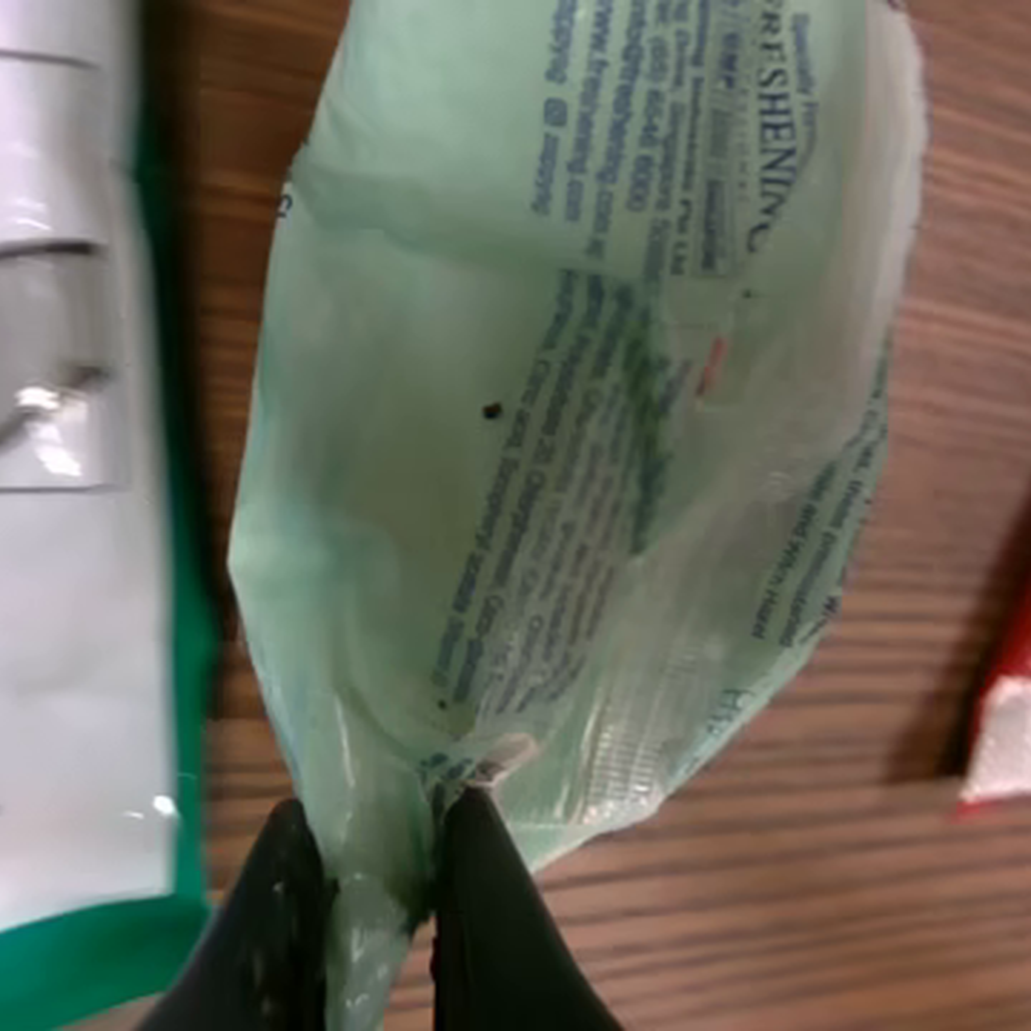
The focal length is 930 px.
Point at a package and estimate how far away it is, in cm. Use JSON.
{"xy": [597, 227], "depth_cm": 8.7}
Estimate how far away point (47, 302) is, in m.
0.087
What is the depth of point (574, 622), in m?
0.091
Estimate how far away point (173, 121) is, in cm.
9.6
